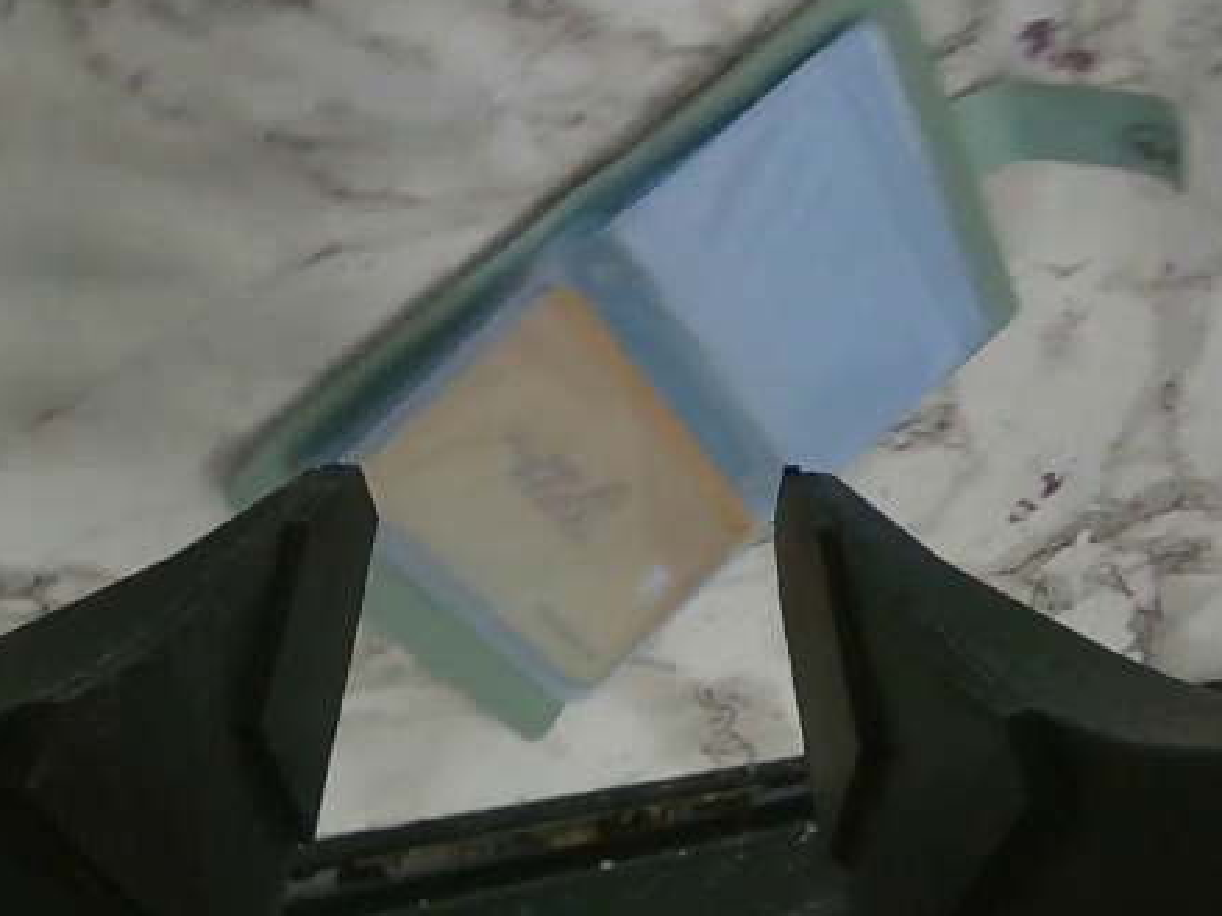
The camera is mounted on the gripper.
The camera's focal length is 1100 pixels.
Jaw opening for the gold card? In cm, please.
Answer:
5.4cm
